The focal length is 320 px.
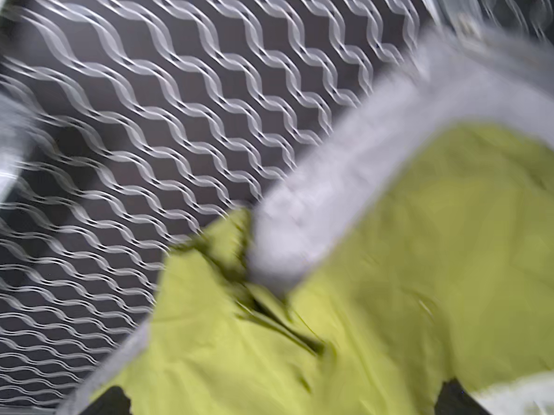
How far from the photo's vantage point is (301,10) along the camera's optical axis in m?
0.42

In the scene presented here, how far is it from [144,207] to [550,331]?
53.5cm

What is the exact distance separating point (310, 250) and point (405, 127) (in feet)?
0.61

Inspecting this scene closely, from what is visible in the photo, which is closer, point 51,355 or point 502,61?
point 502,61

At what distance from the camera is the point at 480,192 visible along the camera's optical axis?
0.26 meters

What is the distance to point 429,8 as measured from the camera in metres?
0.43

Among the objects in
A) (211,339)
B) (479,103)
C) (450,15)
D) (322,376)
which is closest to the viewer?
(322,376)

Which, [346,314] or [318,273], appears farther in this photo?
[318,273]

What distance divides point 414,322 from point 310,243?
0.598ft

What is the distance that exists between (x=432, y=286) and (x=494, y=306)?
4.5cm

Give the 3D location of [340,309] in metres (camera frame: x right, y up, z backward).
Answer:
(0.056, -0.085, -0.273)

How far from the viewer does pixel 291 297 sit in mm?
325

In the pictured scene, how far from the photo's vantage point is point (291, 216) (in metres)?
0.47

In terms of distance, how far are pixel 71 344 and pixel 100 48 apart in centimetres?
61.1

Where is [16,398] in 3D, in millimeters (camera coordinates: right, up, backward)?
(-639, -442, -764)

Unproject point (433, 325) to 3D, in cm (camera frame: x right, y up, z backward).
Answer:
(13.0, -9.2, -25.3)

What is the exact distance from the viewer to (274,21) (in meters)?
0.42

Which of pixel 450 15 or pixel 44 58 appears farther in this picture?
pixel 450 15

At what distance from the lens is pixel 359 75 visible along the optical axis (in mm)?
483

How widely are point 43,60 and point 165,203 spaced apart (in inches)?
9.29

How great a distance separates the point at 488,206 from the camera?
0.26 meters

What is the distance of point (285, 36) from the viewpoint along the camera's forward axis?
1.413ft

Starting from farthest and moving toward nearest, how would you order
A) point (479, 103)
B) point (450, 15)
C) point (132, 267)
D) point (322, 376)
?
point (132, 267)
point (450, 15)
point (479, 103)
point (322, 376)
